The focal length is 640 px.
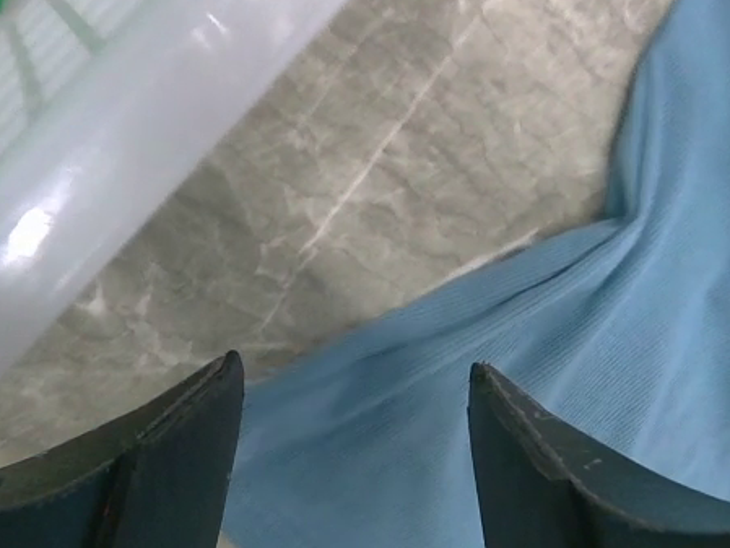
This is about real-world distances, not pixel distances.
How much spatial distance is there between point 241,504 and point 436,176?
121 mm

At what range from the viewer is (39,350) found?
17.1 cm

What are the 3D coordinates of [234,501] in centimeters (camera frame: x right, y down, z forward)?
(-4.2, 7.3, 20.1)

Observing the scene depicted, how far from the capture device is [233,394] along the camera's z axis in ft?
0.458

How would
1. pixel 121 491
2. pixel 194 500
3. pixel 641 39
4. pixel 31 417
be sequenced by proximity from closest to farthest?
pixel 121 491 → pixel 194 500 → pixel 31 417 → pixel 641 39

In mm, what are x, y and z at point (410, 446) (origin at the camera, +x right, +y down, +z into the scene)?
(16, 59, 215)

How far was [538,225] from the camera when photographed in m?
0.207

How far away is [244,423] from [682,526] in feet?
0.502

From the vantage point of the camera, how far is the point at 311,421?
0.202 metres

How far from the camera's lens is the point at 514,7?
0.184 meters

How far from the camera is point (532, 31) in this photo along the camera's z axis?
188 mm

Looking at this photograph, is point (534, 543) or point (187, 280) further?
point (187, 280)

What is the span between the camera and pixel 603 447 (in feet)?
0.306

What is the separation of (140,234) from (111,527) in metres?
0.105

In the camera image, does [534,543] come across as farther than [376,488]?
No

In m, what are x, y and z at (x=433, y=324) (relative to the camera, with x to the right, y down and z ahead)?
(0.022, 0.016, 0.205)

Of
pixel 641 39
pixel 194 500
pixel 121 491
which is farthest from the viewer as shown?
pixel 641 39

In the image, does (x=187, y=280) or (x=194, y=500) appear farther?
(x=187, y=280)

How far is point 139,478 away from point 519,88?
0.155 m

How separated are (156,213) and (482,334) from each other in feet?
0.357

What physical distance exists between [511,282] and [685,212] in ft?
0.234

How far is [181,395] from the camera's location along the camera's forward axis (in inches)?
4.54

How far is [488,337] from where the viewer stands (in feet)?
0.698
